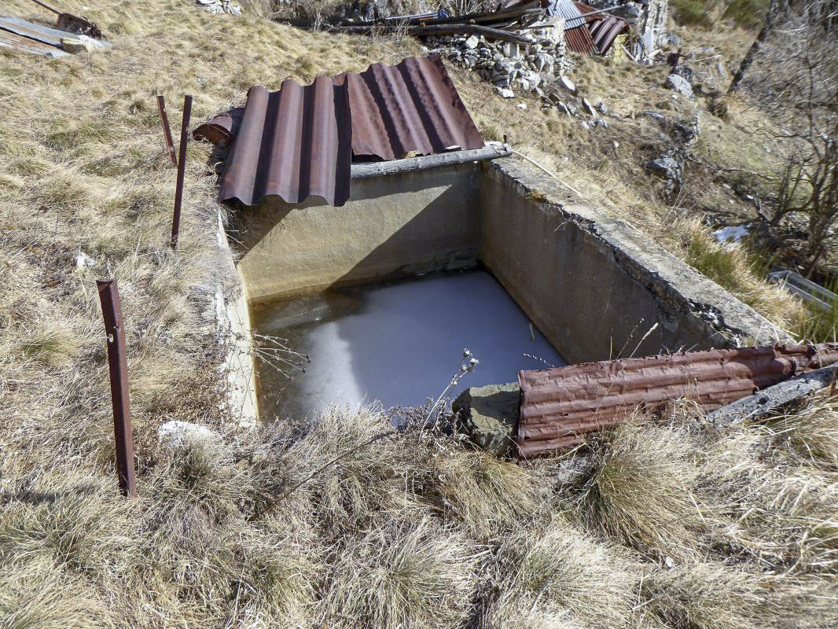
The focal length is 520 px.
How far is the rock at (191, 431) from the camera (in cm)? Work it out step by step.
Edge pixels: (157, 433), (216, 433)
Physical size ≈ 27.7 cm
Size in pixels = 216 − 157 = 59 px
Depth = focal length × physical size ÷ size in pixels = 520 × 27.7 ÷ 59 = 244.1 cm
